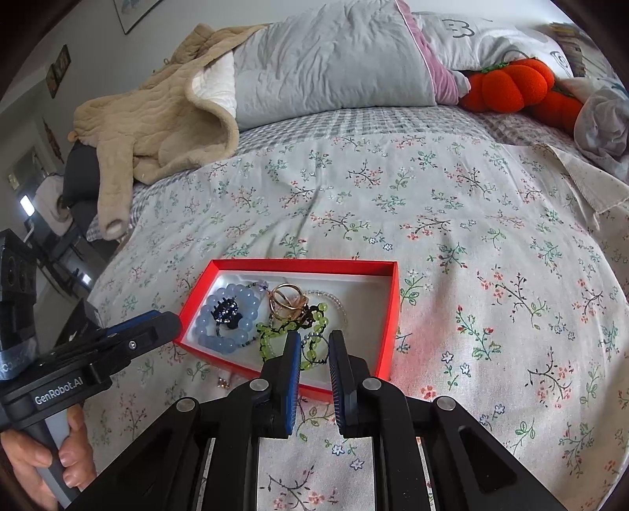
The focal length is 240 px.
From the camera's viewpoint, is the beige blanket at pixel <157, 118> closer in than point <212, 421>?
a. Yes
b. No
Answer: b
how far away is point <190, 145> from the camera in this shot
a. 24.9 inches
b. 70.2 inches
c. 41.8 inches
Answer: a
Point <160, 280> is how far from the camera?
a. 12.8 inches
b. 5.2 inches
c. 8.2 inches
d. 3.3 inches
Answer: a
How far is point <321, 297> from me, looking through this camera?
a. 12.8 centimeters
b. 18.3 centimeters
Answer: b
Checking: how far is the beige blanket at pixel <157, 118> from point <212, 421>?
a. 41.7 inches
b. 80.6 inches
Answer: a
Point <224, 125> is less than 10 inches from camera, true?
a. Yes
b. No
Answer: b
